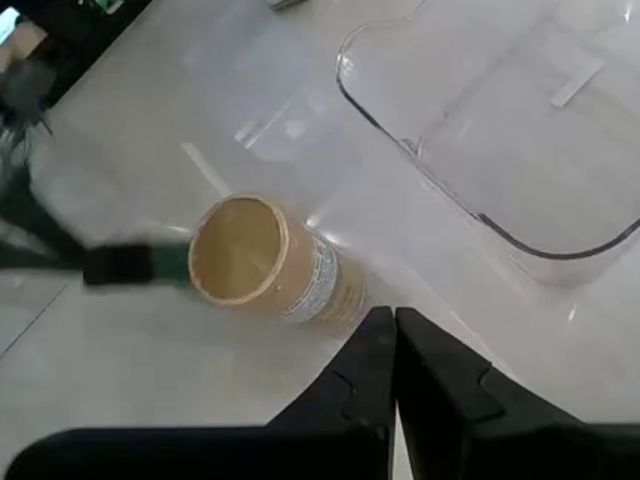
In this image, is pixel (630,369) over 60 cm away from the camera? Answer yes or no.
No

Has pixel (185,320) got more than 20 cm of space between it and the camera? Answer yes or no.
Yes

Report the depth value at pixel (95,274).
About 30.2 cm

